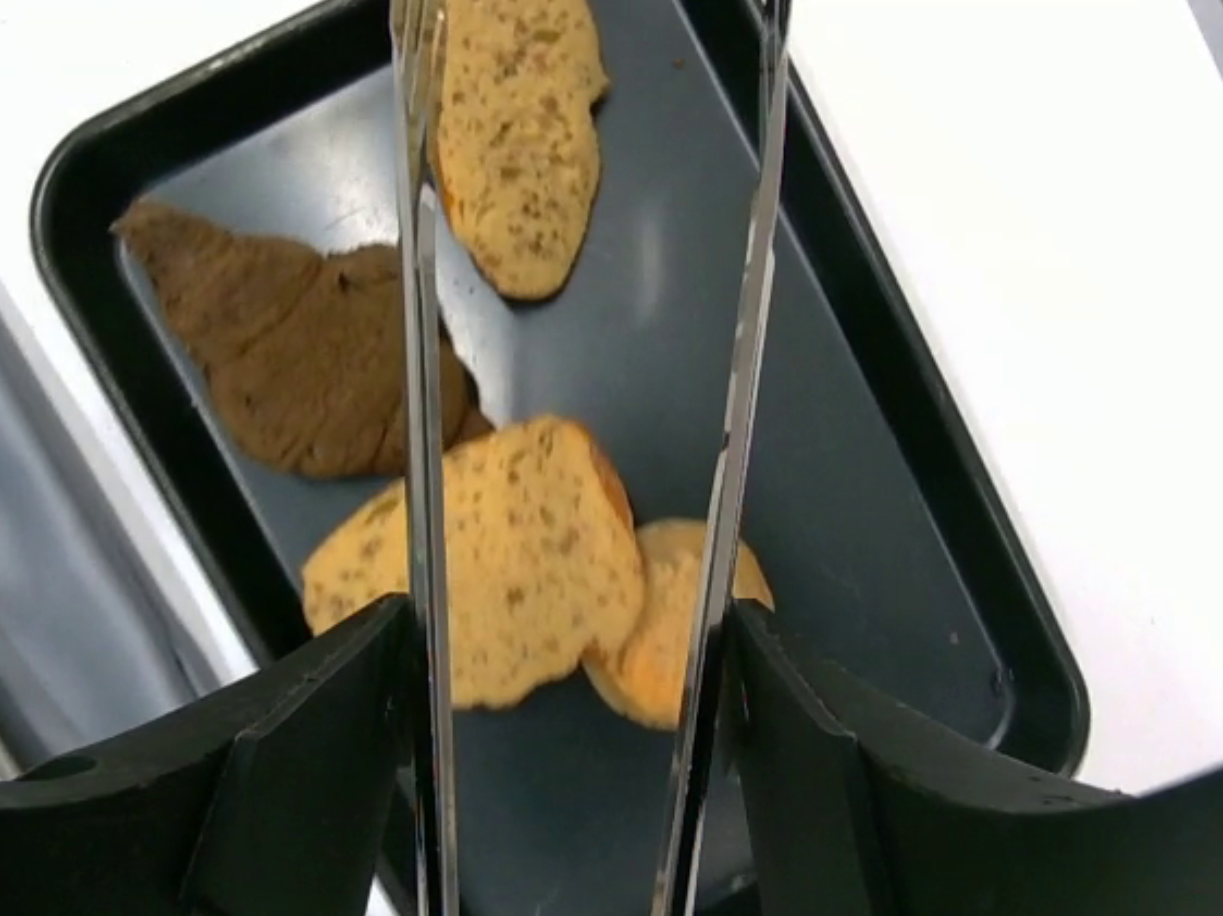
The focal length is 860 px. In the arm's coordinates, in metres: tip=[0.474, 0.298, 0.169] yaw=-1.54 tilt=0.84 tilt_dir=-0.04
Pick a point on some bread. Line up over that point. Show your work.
Bread: at (547, 586)
Going straight down, the gripper lands at: (559, 559)
Error right in the image ≈ -0.003 m
Error up in the image ≈ -0.008 m
Image right, in the arm's axes = (cos(yaw), sin(yaw)) = (cos(-1.54), sin(-1.54)) = (0.031, -1.000)
Image up, in the arm's axes = (-sin(yaw), cos(yaw)) = (1.000, 0.031)
Move = error right × image right + error up × image up = -0.003 × (0.031, -1.000) + (-0.008) × (1.000, 0.031) = (-0.008, 0.003) m
Target = tip + move = (0.474, 0.298) + (-0.008, 0.003) = (0.466, 0.301) m
Distance to move = √((-0.008)² + 0.003²) = 0.009 m
Lined up before moving (within 0.02 m)? 0.009 < 0.02, so yes
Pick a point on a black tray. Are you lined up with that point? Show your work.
Black tray: at (880, 534)
Going straight down, the gripper lands at: (559, 559)
Error right in the image ≈ 0.115 m
Error up in the image ≈ 0.003 m
Image right, in the arm's axes = (cos(yaw), sin(yaw)) = (cos(-1.54), sin(-1.54)) = (0.031, -1.000)
Image up, in the arm's axes = (-sin(yaw), cos(yaw)) = (1.000, 0.031)
Move = error right × image right + error up × image up = 0.115 × (0.031, -1.000) + 0.003 × (1.000, 0.031) = (0.007, -0.115) m
Target = tip + move = (0.474, 0.298) + (0.007, -0.115) = (0.481, 0.183) m
Distance to move = √(0.007² + (-0.115)²) = 0.115 m
Lined up (within 0.02 m)? 0.115 ≥ 0.02, so no
